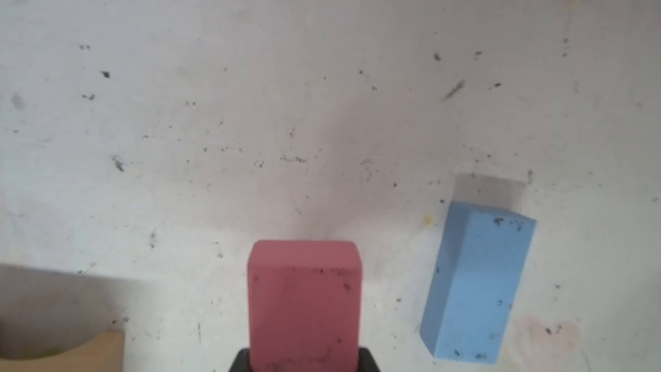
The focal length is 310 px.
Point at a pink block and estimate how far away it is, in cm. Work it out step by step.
Position in the image: (305, 277)
Opposite edges: (250, 346), (358, 346)
Apparent span = 358 − 250 = 108 px
Actual span ≈ 2.7 cm
Distance from the camera = focal length × actual span / apparent span = 310 × 2.7 / 108 = 7.8 cm
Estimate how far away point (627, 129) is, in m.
0.134
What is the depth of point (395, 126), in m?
0.126
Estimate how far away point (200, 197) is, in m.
0.126
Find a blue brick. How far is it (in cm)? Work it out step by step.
Position in the image: (486, 239)
Opposite edges: (456, 360), (494, 208)
Apparent span = √((494 − 456)² + (360 − 208)²) = 157 px
Actual span ≈ 6.1 cm
Distance from the camera = focal length × actual span / apparent span = 310 × 6.1 / 157 = 12.0 cm
